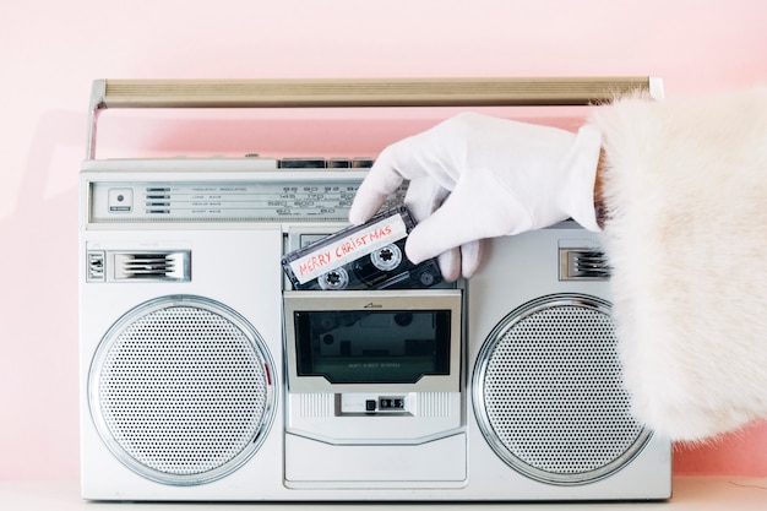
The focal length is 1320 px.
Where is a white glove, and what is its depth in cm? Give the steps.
Location: (482, 184)
Endpoints: (352, 206), (597, 162)
Size in the image = sqrt((597 - 352)^2 + (206 - 162)^2) = 249 px
Real size: about 16.5 cm
Distance = focal length * real size / size in the image = 1320 * 16.5 / 249 = 87.5 cm
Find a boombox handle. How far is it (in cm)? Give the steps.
Location: (355, 92)
Endpoints: (91, 102), (659, 87)
Size in the image = sqrt((659 - 91)^2 + (102 - 87)^2) = 568 px
Real size: about 41.6 cm
Distance = focal length * real size / size in the image = 1320 * 41.6 / 568 = 96.7 cm
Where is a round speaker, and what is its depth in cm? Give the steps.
Location: (181, 391)
Endpoints: (142, 305), (221, 474)
Size in the image = sqrt((221 - 142)^2 + (474 - 305)^2) = 187 px
Real size: about 13.1 cm
Distance = focal length * real size / size in the image = 1320 * 13.1 / 187 = 92.5 cm
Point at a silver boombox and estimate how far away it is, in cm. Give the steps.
Location: (340, 338)
Endpoints: (80, 280), (668, 446)
Size in the image = sqrt((668 - 80)^2 + (446 - 280)^2) = 611 px
Real size: about 43.0 cm
Distance = focal length * real size / size in the image = 1320 * 43.0 / 611 = 92.9 cm
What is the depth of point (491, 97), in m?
0.964
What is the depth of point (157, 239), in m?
0.933
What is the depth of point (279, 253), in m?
0.934
